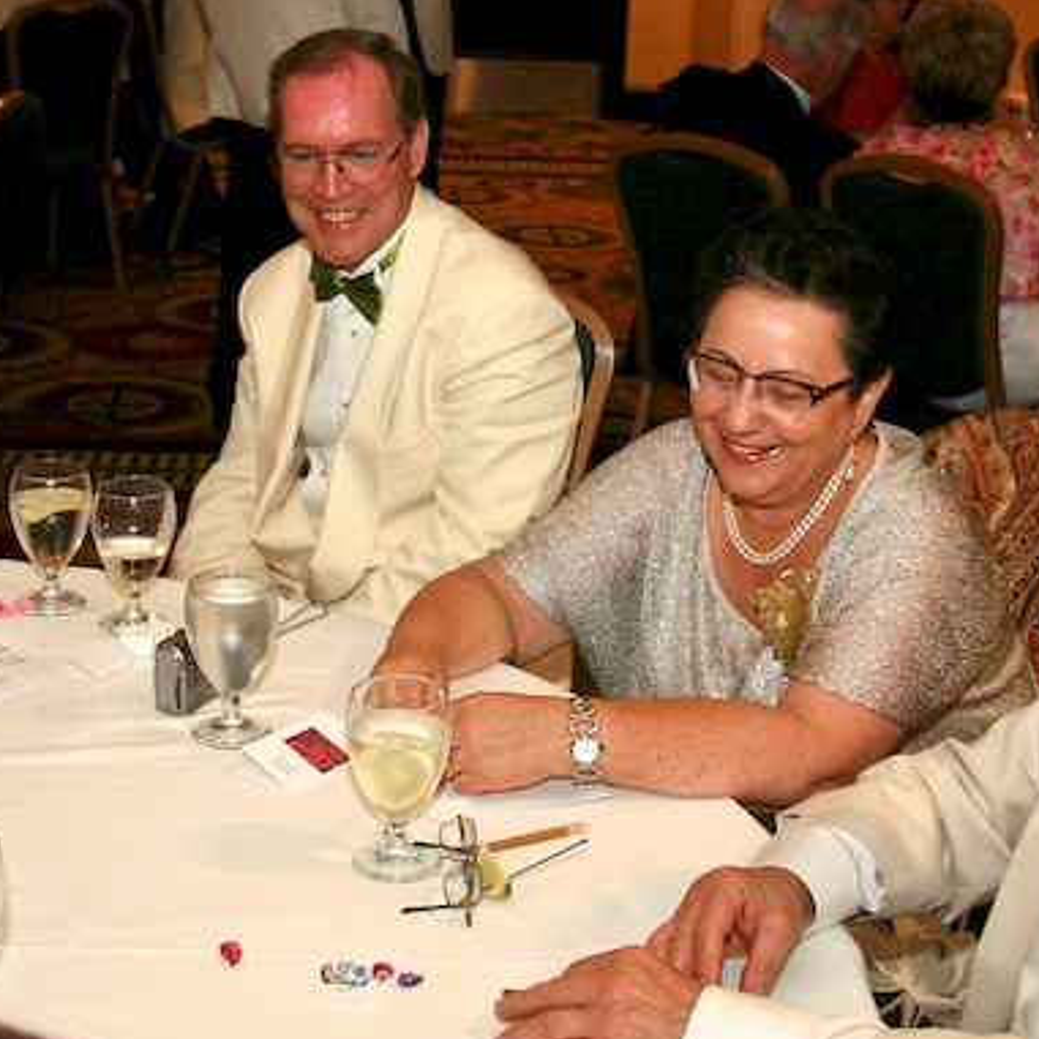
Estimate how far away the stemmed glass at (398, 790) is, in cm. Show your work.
Edge pixels: (398, 673), (398, 883)
True size ≈ 16.9 cm
Size in the image = 883 - 673 = 210 px
Focal length ≈ 2180 px
Distance = focal length × true size / size in the image = 2180 × 16.9 / 210 = 175.4 cm
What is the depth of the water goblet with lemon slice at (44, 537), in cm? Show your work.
Edge pixels: (49, 457), (49, 617)
True size ≈ 16.5 cm
Size in the image = 617 - 457 = 160 px
Distance = focal length × true size / size in the image = 2180 × 16.5 / 160 = 224.8 cm
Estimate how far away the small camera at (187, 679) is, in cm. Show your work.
Edge pixels: (157, 643), (193, 715)
True size ≈ 7.5 cm
Size in the image = √((193 - 157)² + (715 - 643)²) = 80 px
Distance = focal length × true size / size in the image = 2180 × 7.5 / 80 = 204.4 cm
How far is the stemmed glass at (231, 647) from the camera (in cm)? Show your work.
Edge pixels: (231, 568), (231, 749)
True size ≈ 16.1 cm
Size in the image = 749 - 568 = 181 px
Distance = focal length × true size / size in the image = 2180 × 16.1 / 181 = 193.9 cm
